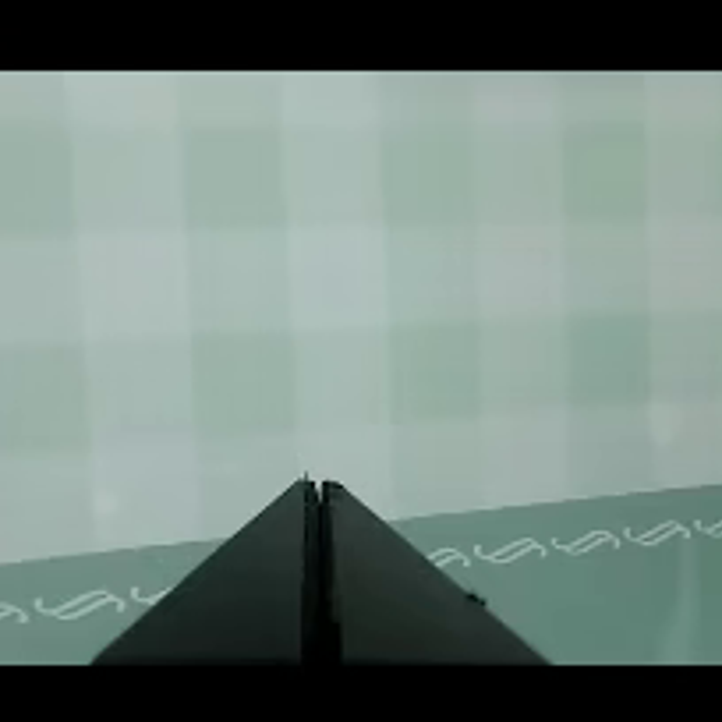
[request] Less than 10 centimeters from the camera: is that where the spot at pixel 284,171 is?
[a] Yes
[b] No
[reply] [b]
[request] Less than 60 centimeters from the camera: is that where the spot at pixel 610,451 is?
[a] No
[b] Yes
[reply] [b]
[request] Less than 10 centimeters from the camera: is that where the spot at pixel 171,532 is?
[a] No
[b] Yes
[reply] [a]
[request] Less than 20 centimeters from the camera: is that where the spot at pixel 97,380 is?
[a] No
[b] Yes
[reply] [a]
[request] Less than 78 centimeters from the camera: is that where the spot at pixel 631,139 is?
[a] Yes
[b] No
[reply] [a]
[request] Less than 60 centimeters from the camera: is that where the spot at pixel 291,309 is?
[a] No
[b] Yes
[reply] [b]
